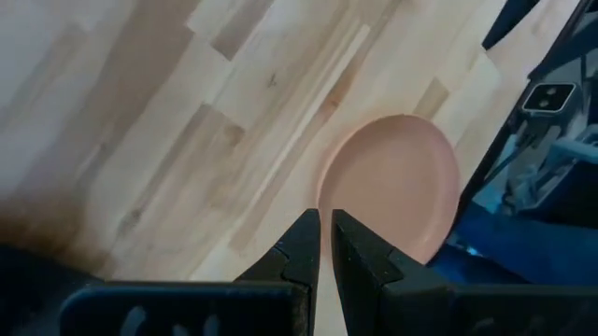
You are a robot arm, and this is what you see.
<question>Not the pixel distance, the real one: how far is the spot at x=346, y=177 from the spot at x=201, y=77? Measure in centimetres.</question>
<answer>~16.7 cm.</answer>
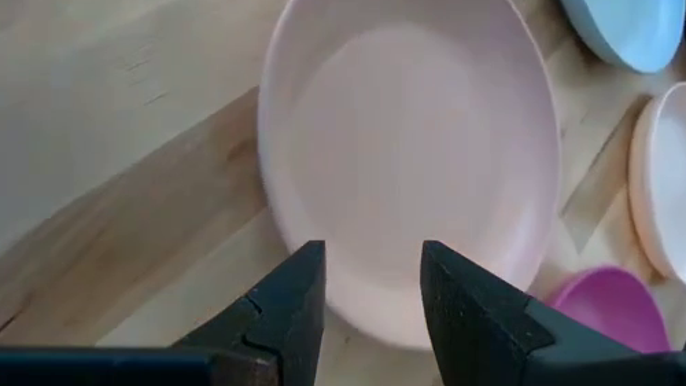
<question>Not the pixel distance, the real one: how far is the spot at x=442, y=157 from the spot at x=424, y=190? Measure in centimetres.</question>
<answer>~2.3 cm.</answer>
